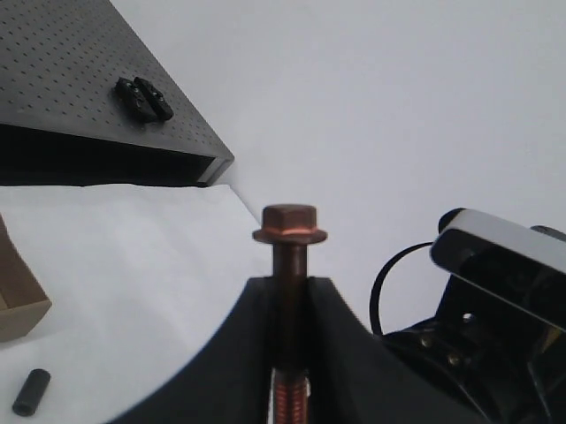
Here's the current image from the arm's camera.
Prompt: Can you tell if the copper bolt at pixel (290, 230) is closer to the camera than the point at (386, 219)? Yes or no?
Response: yes

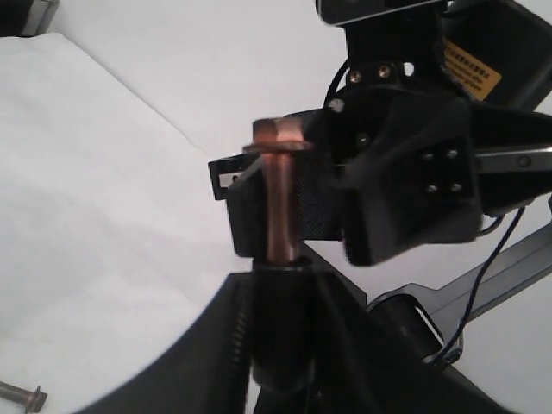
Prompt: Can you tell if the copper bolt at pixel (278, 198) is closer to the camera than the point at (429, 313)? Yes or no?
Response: yes

